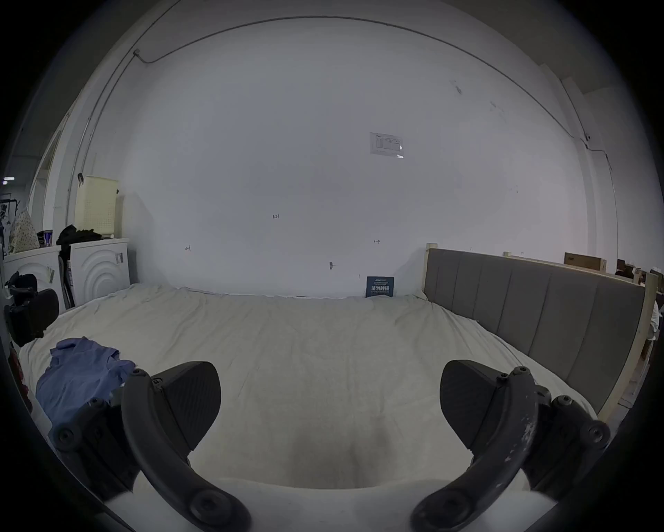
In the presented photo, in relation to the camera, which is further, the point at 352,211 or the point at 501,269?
the point at 352,211

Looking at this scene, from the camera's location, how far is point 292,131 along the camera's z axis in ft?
3.415

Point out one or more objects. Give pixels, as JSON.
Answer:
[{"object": "grey padded headboard", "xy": [532, 313]}, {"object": "shirt", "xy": [80, 378]}]

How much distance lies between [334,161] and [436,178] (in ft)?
2.295

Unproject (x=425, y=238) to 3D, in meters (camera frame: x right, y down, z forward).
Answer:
(0.607, -0.183, 1.181)

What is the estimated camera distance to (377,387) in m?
0.393

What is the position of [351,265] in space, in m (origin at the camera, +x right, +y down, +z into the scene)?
(0.116, -0.009, 1.180)

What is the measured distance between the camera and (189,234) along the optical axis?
3.579ft

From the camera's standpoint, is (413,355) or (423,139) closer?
(413,355)

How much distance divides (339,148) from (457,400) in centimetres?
128.9

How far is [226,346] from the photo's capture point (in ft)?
1.665

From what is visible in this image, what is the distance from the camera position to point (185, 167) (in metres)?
1.017

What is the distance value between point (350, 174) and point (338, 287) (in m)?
0.695

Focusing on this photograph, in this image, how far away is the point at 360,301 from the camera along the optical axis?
103.0 centimetres

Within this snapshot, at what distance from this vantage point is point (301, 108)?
1.015m

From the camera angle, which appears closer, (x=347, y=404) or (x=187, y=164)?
(x=347, y=404)

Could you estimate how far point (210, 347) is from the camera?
0.487 m

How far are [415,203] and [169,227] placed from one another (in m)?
1.709
